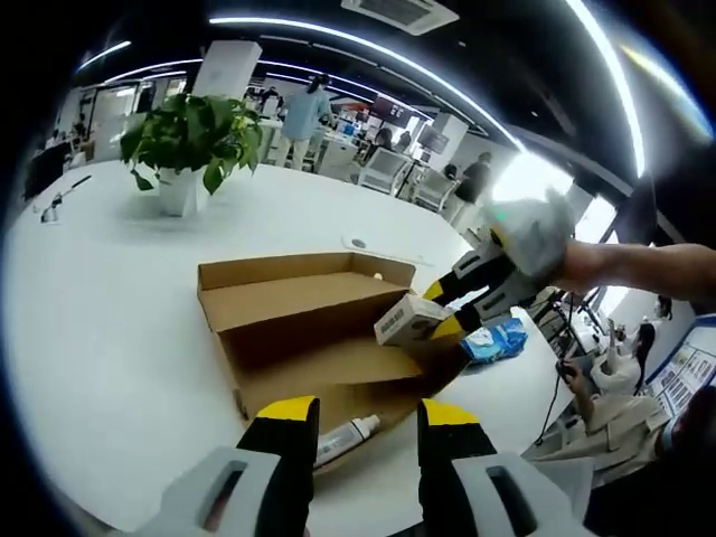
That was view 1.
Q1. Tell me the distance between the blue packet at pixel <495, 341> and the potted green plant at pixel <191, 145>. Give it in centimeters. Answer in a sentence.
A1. Going straight from the blue packet at pixel <495, 341> to the potted green plant at pixel <191, 145> covers 73 cm.

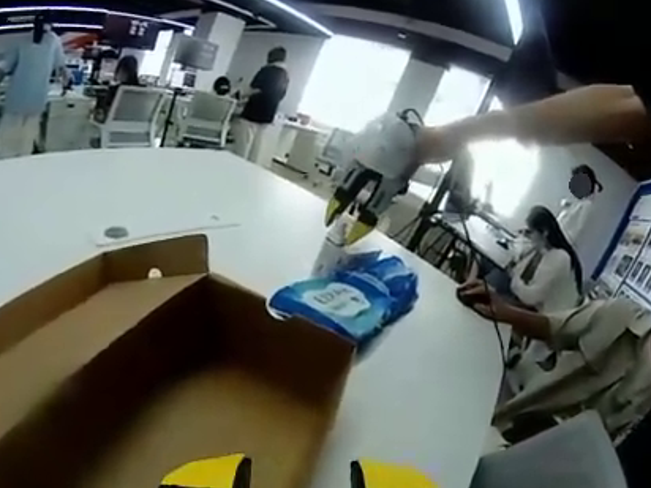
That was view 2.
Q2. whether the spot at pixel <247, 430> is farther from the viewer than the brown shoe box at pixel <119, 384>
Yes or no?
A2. yes

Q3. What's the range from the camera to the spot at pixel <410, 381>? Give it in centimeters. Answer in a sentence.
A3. The spot at pixel <410, 381> appears at a camera distance of 40 cm.

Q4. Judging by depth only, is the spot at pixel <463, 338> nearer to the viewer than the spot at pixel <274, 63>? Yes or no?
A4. yes

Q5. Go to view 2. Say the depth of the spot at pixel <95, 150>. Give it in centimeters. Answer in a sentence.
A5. The depth of the spot at pixel <95, 150> is 79 cm.

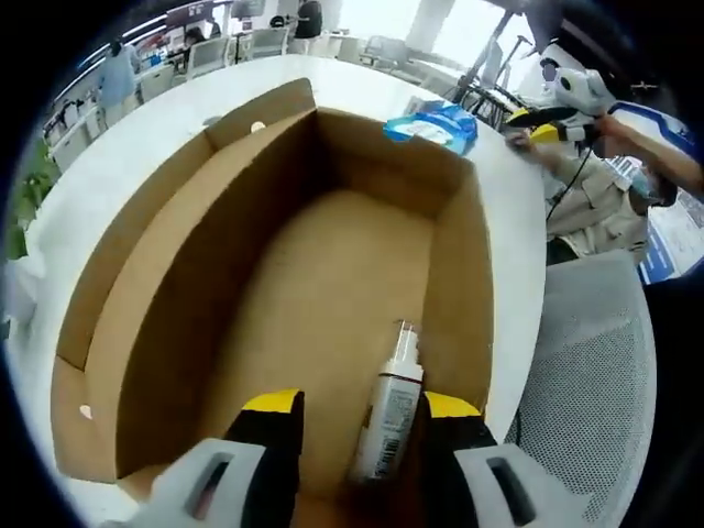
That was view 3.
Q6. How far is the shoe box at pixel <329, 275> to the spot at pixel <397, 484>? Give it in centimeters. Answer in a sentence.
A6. The actual distance between the shoe box at pixel <329, 275> and the spot at pixel <397, 484> is close to 16 cm.

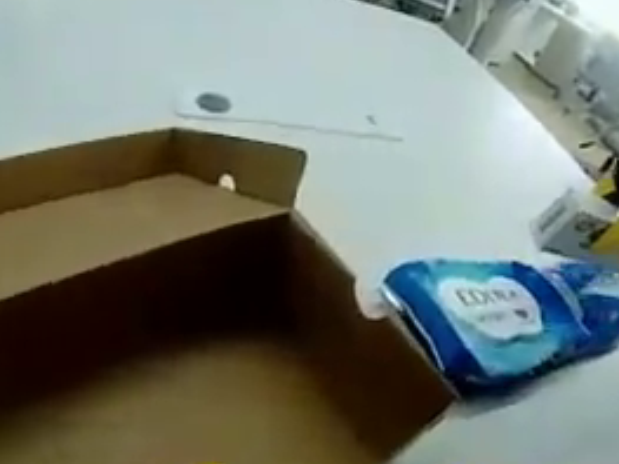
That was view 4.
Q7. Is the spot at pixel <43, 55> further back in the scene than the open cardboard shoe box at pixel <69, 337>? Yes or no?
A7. yes

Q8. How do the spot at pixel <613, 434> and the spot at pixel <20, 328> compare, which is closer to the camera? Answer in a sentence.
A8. From the camera's viewpoint, the closer of the spot at pixel <613, 434> and the spot at pixel <20, 328> is the spot at pixel <20, 328>.

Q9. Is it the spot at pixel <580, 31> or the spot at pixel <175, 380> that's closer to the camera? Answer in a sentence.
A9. When the spot at pixel <580, 31> and the spot at pixel <175, 380> are compared by distance to the camera, the closer is the spot at pixel <175, 380>.

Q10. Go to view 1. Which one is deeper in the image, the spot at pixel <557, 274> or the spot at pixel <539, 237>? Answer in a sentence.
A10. Of the spot at pixel <539, 237> and the spot at pixel <557, 274>, the one sitting further away is the spot at pixel <557, 274>.

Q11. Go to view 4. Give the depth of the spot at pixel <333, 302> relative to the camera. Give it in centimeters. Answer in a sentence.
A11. By my estimate, the spot at pixel <333, 302> is 29 cm from the camera.

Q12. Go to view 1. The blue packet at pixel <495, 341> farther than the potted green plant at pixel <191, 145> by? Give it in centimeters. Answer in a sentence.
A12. Taking the potted green plant at pixel <191, 145> as the reference, the blue packet at pixel <495, 341> is farther away by 17 cm.

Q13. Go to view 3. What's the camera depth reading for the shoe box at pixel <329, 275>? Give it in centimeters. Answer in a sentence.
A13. The picture puts the shoe box at pixel <329, 275> at a depth of 19 cm.

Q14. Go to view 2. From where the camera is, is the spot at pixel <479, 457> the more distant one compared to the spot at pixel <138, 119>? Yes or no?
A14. no

